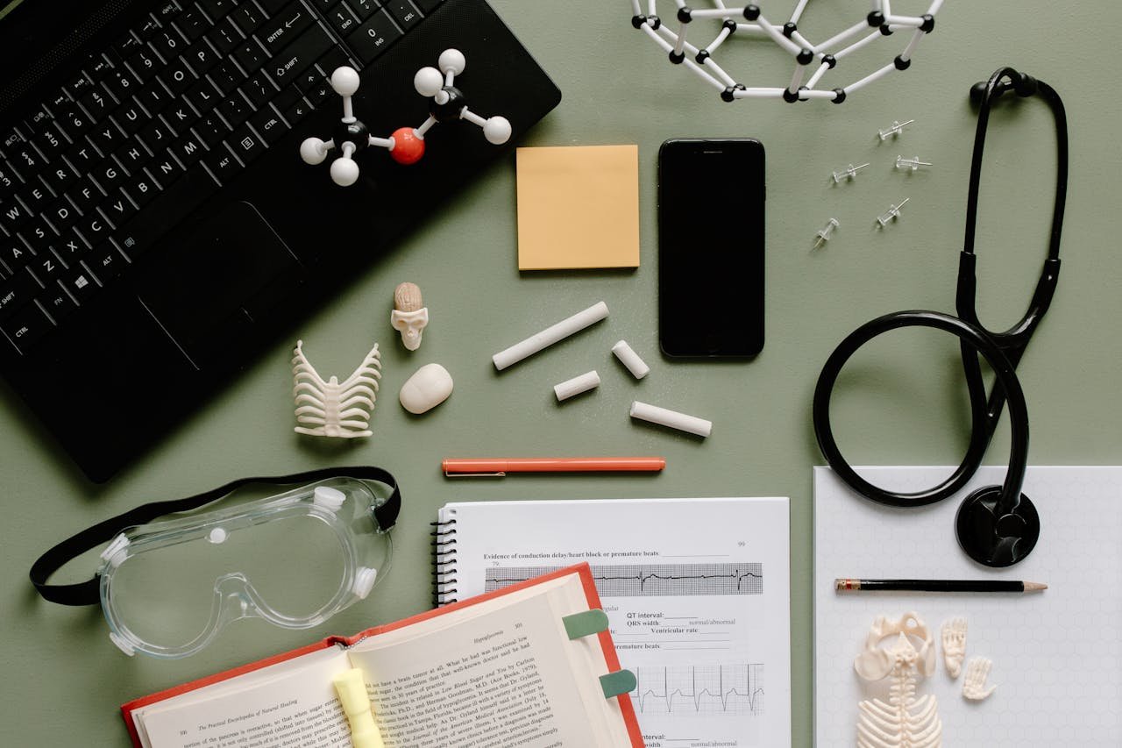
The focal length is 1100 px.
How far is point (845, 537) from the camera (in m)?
0.70
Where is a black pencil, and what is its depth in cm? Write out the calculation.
Position in the image: (937, 584)
Endpoints: (834, 584), (1047, 587)
Size in pixels = √((1047 - 834)² + (587 - 584)²) = 213 px
True size ≈ 13.5 cm
Depth = focal length × true size / size in pixels = 1100 × 13.5 / 213 = 69.7 cm
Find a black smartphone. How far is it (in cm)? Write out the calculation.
Position in the image: (710, 248)
Endpoints: (710, 140), (710, 356)
Size in pixels = 356 - 140 = 216 px
True size ≈ 13.5 cm
Depth = focal length × true size / size in pixels = 1100 × 13.5 / 216 = 68.8 cm
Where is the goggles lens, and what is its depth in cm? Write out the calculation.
Position in the image: (243, 569)
Endpoints: (103, 605), (386, 534)
Size in pixels = √((386 - 103)² + (605 - 534)²) = 292 px
True size ≈ 18.2 cm
Depth = focal length × true size / size in pixels = 1100 × 18.2 / 292 = 68.6 cm
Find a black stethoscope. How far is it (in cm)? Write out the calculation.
Position in the image: (992, 505)
Endpoints: (958, 543), (1016, 71)
Size in pixels = √((1016 - 958)² + (543 - 71)²) = 476 px
True size ≈ 29.5 cm
Depth = focal length × true size / size in pixels = 1100 × 29.5 / 476 = 68.2 cm
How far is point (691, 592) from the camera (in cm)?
69.9
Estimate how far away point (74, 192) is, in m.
0.65
